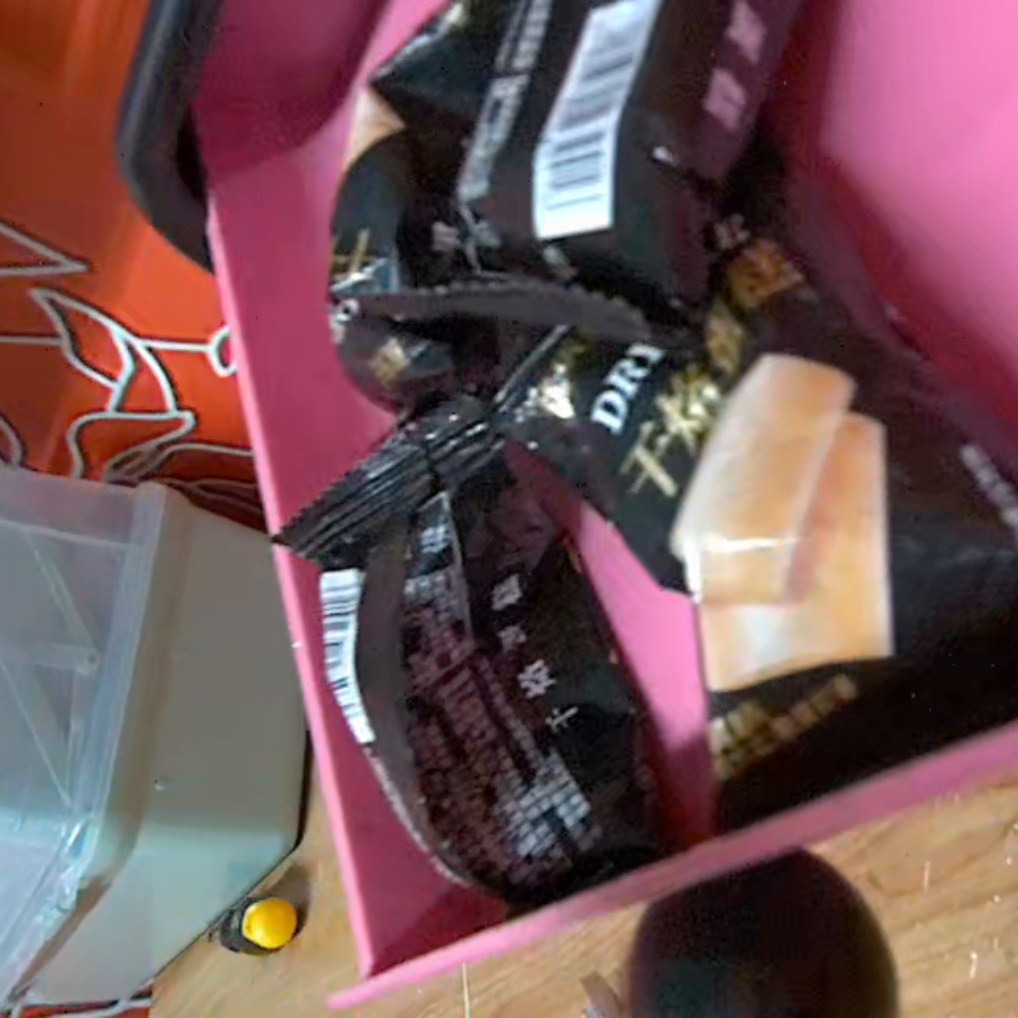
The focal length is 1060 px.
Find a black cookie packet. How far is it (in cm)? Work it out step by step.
Location: (484, 688)
Edge pixels: (367, 754), (610, 641)
Size in pixels = sqrt((610 - 367)**2 + (754 - 641)**2) = 268 px
Real size ~ 3.9 cm
Depth = focal length * real size / size in pixels = 1060 * 3.9 / 268 = 15.4 cm
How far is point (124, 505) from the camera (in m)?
0.619
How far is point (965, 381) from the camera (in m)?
0.111
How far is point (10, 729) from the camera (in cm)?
54.3
